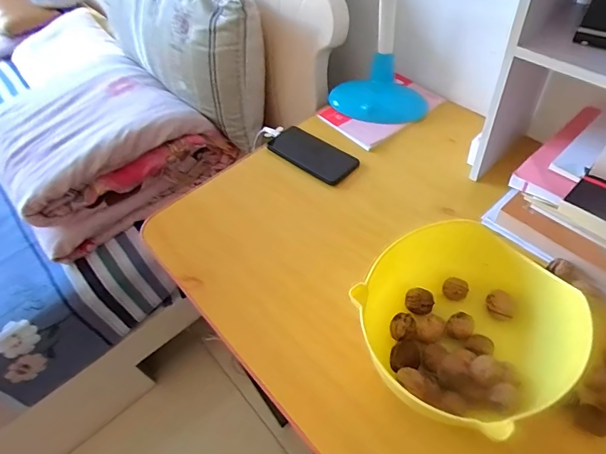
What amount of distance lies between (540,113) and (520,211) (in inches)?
9.24

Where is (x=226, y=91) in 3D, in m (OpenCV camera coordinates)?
(-0.164, -0.293, 0.894)

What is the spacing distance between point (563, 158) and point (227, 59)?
0.64 meters

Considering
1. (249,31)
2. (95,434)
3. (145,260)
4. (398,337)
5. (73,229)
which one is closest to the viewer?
(398,337)

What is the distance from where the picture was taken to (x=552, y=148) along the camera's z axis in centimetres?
52.6

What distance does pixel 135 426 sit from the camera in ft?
3.98

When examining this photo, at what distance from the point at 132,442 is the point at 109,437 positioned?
0.236 ft

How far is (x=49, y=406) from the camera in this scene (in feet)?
3.21

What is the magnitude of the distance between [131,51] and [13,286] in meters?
0.67

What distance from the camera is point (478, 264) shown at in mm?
498

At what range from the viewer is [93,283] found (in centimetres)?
97.7

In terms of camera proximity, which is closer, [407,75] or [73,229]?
[407,75]

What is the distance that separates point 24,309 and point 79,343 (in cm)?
13.4

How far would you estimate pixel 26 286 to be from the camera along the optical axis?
0.91m

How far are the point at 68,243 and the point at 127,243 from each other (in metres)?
0.12

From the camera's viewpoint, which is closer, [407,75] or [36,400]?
[407,75]

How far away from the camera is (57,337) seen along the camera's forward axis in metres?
0.91

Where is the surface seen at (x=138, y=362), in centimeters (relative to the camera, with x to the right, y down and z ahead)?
(-43.4, 35.9, 111.3)

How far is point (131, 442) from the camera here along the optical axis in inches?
47.82

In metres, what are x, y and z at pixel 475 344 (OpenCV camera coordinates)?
(0.197, 0.134, 0.458)

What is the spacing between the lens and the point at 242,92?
879mm

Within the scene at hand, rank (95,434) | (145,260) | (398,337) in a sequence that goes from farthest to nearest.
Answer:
(95,434)
(145,260)
(398,337)
